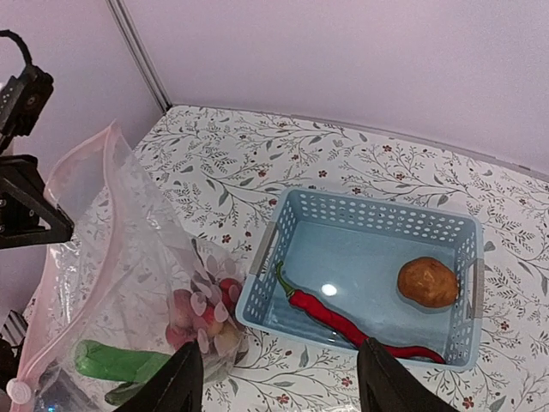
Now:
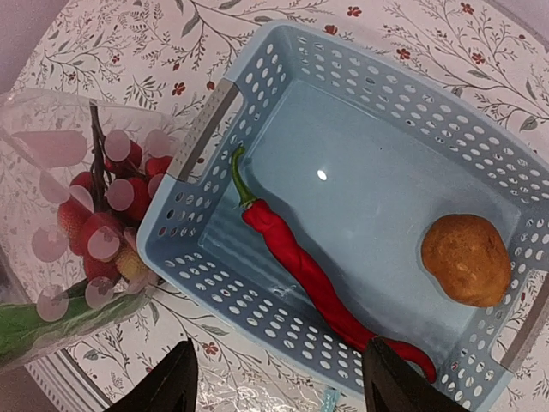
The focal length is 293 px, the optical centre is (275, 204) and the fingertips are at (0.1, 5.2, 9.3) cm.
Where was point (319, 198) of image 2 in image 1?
[331, 282]
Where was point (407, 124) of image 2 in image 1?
[368, 226]
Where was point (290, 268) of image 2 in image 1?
[326, 321]
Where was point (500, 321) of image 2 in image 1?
[462, 304]
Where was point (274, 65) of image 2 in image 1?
[290, 213]
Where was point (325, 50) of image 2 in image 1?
[316, 199]
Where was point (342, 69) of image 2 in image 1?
[326, 207]
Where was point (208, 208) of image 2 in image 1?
[267, 301]
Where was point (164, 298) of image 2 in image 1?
[240, 373]
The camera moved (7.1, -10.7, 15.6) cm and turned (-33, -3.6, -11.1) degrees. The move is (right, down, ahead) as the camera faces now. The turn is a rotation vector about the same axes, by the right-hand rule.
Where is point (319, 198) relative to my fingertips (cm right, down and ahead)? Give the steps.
Same point in image 1: (331, 282)
Lens distortion: too large to triangulate
Depth by eye: about 25.6 cm
Right of the camera = (x - centre x) * depth / focal length = (319 - 275) * 25.6 / 293 = 3.8 cm
Down from the camera = (y - centre y) * depth / focal length = (198 - 204) * 25.6 / 293 = -0.5 cm
From the fingertips = (right, down, depth) - fingertips = (3.8, -0.5, 25.6) - (0.1, 5.2, 9.3) = (3.7, -5.7, 16.3) cm
Is that point where the fingertips would close? no
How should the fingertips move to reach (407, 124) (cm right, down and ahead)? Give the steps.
Same point in image 1: (368, 226)
Lens distortion: too large to triangulate
Depth by eye: about 22.9 cm
Right of the camera: about 11.4 cm
Down from the camera: about -6.9 cm
From the fingertips = (right, down, depth) - fingertips = (11.4, -6.9, 22.9) - (0.1, 5.2, 9.3) = (11.3, -12.1, 13.6) cm
Is that point where the fingertips would close? no
